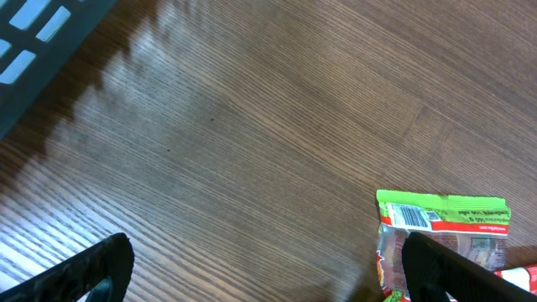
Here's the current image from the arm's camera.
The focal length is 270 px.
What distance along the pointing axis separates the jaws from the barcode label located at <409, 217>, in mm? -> 132 millimetres
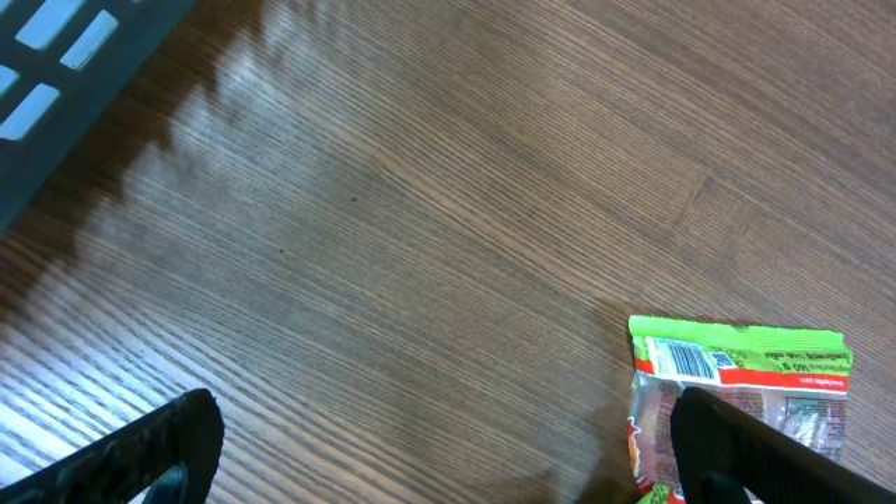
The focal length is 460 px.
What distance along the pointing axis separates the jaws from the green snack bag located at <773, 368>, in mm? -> 137 millimetres
